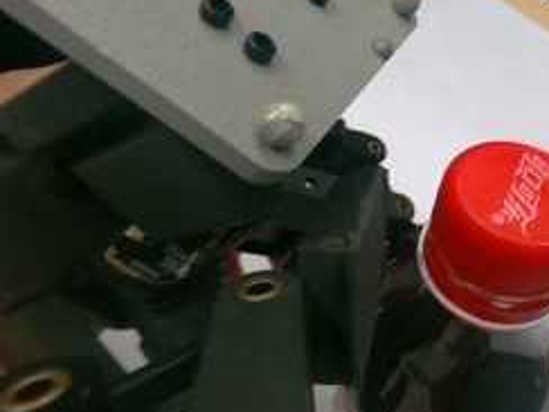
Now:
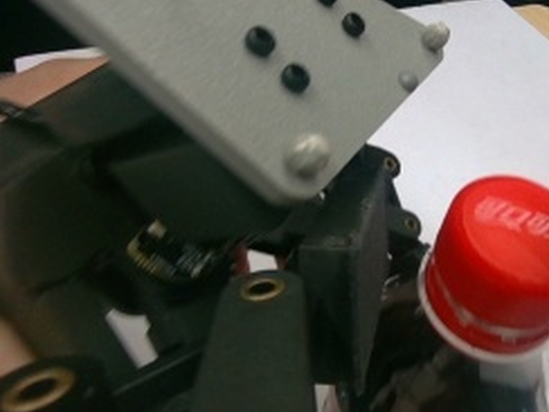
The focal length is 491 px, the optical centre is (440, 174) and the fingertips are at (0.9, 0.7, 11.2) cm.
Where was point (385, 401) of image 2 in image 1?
[396, 387]
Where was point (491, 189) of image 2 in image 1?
[483, 155]
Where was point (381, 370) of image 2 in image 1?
[388, 356]
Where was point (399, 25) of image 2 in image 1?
out of view
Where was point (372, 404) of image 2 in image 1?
[383, 391]
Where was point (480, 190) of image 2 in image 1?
[471, 158]
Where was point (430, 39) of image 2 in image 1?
[401, 4]
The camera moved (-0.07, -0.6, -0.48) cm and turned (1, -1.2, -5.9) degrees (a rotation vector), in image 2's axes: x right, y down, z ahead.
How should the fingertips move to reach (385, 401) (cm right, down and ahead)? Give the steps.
In image 1: (396, 387)
Lens distortion: small
With the camera's turn undone = (396, 387) rotated by (-1, 1.2, 5.9) degrees = (384, 392)
Parallax in y = 392 - 401 = -9 px, too small to triangulate
Depth ≈ 12.0 cm
Right of the camera = (x - centre x) × depth / focal length = (385 - 440) × 12.0 / 491 = -1.3 cm
Down from the camera = (y - centre y) × depth / focal length = (401 - 174) × 12.0 / 491 = 5.5 cm
Offset = (right, down, depth) - fingertips = (-1.3, 5.5, 12.0) - (0.9, 0.7, 11.2) = (-2.2, 4.8, 0.8) cm
Between the fingers? no
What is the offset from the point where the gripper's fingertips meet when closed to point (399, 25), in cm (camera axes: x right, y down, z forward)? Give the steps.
In image 1: out of view, so can't triangulate
Depth ≈ 8.4 cm
Right of the camera = (x - centre x) × depth / focal length = (399 - 440) × 8.4 / 491 = -0.7 cm
Down from the camera = (y - centre y) × depth / focal length = (25 - 174) × 8.4 / 491 = -2.5 cm
Offset = (right, down, depth) - fingertips = (-0.7, -2.5, 8.4) - (0.9, 0.7, 11.2) = (-1.6, -3.2, -2.8) cm
Between the fingers? no
